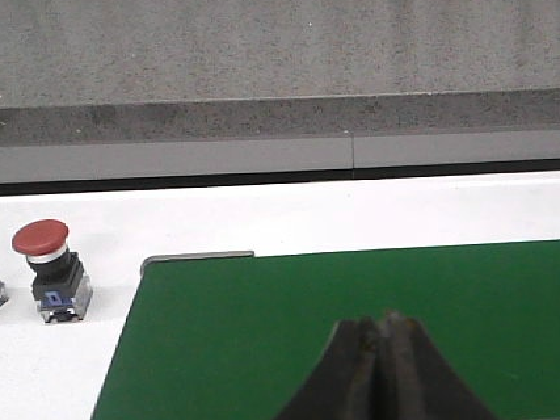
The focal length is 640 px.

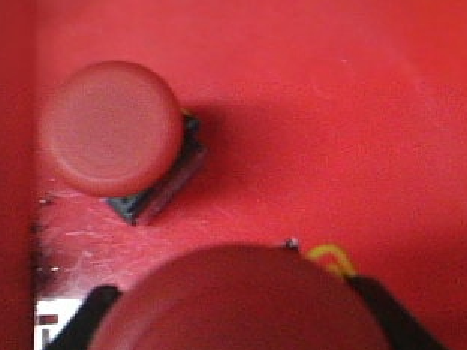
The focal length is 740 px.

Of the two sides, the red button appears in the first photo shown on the left.
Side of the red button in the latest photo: left.
